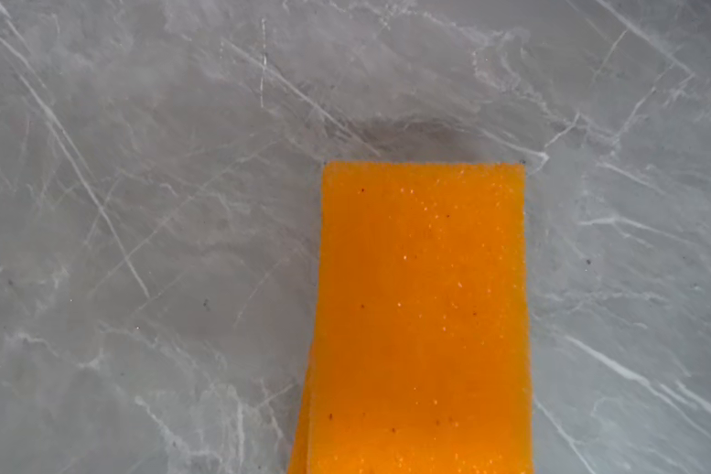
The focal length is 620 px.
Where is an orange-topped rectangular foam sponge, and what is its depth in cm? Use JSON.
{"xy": [420, 382], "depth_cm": 19.3}
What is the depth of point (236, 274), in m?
0.249
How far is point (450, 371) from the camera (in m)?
0.193
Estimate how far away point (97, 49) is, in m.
0.285
